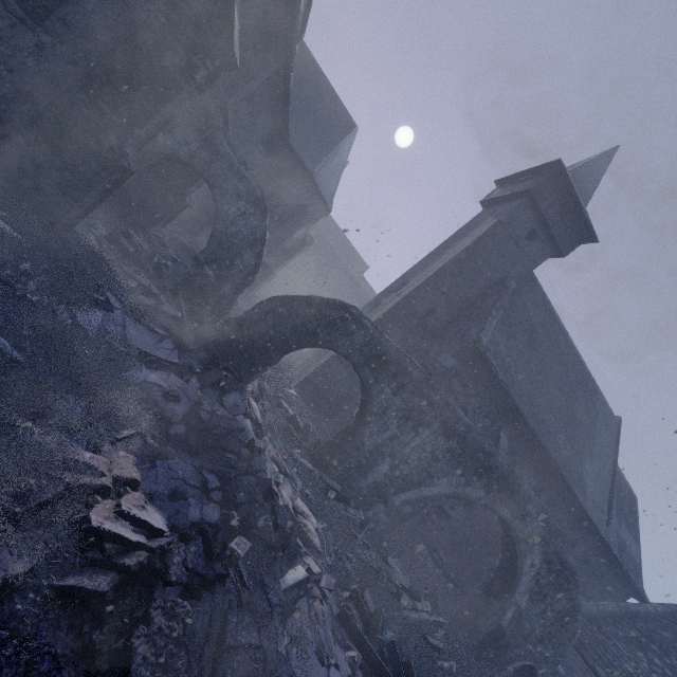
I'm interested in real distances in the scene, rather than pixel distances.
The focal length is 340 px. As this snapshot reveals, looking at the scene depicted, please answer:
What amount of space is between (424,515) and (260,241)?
1213cm

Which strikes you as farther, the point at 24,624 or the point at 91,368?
the point at 91,368

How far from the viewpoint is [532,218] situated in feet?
51.1

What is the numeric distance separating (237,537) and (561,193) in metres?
18.3

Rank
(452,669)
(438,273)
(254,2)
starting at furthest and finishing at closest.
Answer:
(438,273) > (452,669) > (254,2)

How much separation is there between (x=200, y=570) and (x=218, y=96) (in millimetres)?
11091

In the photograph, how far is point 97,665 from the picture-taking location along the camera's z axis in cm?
233

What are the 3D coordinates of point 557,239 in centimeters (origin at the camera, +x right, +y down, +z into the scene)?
(1026, -462, 1583)

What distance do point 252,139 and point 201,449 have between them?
47.9 ft

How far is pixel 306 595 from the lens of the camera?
5258 mm

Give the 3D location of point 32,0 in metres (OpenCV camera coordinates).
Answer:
(-4.17, -4.60, 4.61)

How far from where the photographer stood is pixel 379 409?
926cm

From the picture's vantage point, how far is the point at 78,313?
5.35 m

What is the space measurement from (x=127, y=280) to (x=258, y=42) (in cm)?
694

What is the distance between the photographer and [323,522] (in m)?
8.03

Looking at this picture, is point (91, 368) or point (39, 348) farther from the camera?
point (91, 368)

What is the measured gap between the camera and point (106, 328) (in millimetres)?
5570

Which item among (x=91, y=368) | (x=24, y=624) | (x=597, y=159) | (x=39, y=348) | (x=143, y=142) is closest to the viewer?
(x=24, y=624)

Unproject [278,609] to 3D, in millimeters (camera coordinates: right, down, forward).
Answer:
(-748, 3397, 4238)

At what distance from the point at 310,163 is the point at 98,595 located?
20.0m

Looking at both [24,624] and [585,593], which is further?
[585,593]

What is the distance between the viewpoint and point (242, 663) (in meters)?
3.37

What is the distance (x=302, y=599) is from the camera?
4.89 metres
